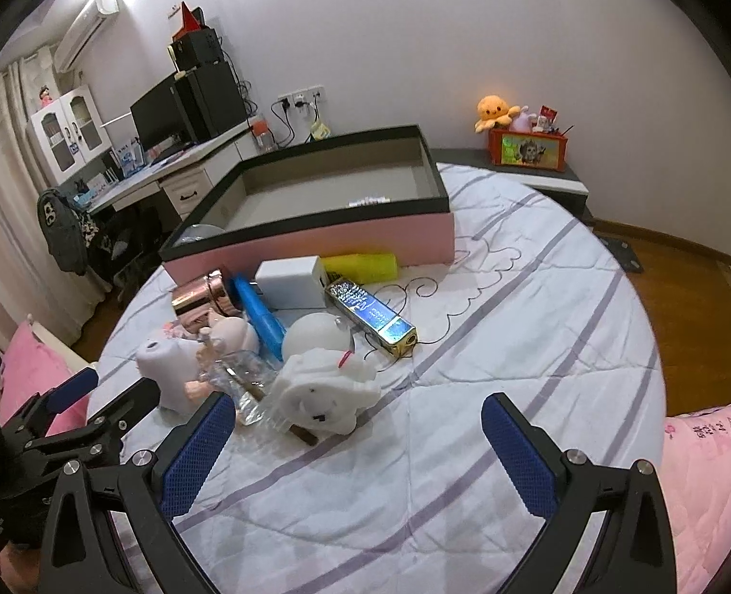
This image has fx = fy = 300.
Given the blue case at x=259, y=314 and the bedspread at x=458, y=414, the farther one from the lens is the blue case.
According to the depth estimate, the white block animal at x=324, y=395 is 13.4 cm from the camera.
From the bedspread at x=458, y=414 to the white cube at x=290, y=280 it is 14.5 cm.
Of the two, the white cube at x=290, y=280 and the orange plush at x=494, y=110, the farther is the orange plush.
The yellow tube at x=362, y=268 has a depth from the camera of 22.6 cm.
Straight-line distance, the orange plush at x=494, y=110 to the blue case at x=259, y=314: 117.5 cm.
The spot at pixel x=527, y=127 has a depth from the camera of 90.2 cm.
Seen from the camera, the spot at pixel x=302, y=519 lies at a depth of 11.9 cm.
